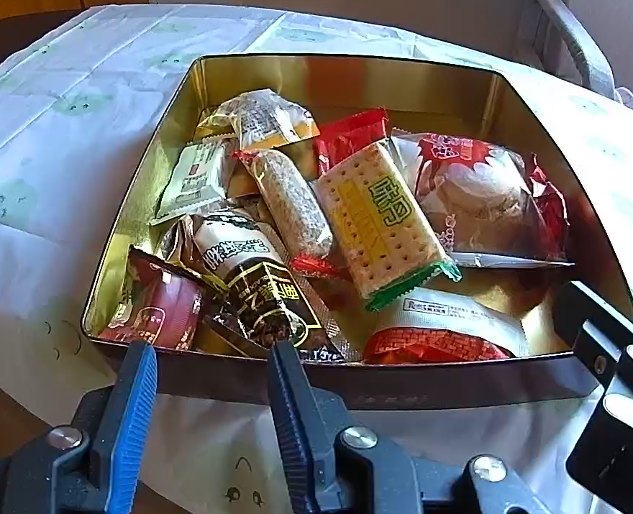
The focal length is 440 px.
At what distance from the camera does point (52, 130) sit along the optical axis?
1.146 feet

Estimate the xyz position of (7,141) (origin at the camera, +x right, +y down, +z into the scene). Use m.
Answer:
(-0.293, -0.112, 0.339)

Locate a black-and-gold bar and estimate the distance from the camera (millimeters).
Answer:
(255,286), 207 millimeters

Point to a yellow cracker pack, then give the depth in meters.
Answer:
[386, 218], 0.229 meters

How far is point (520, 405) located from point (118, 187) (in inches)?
11.86

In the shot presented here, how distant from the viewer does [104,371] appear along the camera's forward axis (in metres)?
0.204

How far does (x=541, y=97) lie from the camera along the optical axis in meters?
0.446

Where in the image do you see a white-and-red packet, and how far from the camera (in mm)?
(444, 333), 210 mm

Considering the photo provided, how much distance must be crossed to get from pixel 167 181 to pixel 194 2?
155.1 centimetres

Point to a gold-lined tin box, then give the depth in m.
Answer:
[140, 193], 0.238 m

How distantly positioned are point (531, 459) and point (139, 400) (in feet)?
0.639

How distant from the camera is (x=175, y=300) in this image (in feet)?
0.652

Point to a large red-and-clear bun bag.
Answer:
(487, 193)

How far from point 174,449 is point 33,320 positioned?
11.4 cm

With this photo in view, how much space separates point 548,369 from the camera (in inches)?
6.98

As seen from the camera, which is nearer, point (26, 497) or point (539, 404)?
point (26, 497)

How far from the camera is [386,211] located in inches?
9.10

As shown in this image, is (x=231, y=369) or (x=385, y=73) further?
(x=385, y=73)

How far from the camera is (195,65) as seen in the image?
327mm

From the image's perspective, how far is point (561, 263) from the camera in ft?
0.742

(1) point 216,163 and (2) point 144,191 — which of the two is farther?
(1) point 216,163

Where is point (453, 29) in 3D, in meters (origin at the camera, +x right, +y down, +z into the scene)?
(0.486, -0.717, 1.263)
